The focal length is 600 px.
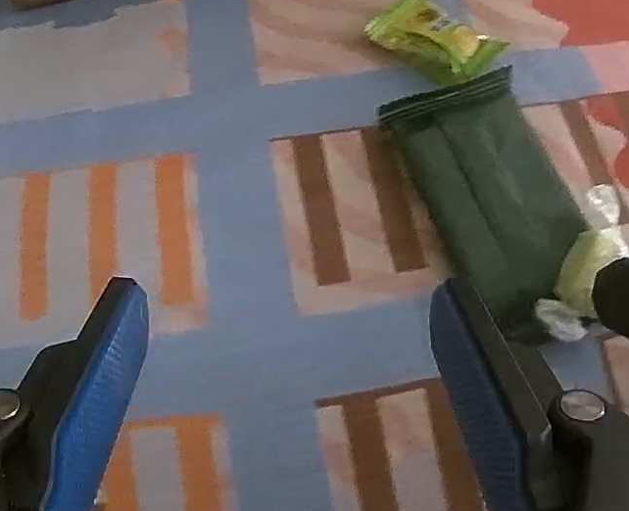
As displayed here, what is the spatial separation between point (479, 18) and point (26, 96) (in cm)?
17.9

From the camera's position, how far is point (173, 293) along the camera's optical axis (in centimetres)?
17.6

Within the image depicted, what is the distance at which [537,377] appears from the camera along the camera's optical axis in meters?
0.09

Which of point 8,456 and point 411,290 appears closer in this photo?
point 8,456

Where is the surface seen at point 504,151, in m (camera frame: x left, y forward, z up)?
(-0.060, 0.183, 0.031)

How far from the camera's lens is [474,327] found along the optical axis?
0.335 feet

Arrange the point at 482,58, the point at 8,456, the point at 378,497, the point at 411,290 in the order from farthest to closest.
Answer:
the point at 482,58 > the point at 411,290 > the point at 378,497 > the point at 8,456

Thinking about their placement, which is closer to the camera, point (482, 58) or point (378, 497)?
point (378, 497)

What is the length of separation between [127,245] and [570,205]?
0.14m

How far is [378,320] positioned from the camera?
174 mm

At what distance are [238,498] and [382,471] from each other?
0.128 ft

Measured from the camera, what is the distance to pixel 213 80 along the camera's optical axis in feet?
0.68

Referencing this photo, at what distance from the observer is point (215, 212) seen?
18.6 centimetres

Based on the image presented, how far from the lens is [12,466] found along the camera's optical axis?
0.07 metres

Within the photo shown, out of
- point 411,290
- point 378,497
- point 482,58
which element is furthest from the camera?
point 482,58

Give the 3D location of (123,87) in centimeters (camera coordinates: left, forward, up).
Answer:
(6.9, 20.4, 5.9)

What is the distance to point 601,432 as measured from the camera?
74 mm

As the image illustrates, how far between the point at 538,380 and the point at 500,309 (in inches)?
3.18

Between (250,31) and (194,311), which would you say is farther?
(250,31)

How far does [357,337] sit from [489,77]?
9.8cm

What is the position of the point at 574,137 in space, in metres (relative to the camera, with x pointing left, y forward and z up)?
(-0.093, 0.198, 0.039)

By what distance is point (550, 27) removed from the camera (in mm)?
218

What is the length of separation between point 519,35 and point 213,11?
122 millimetres
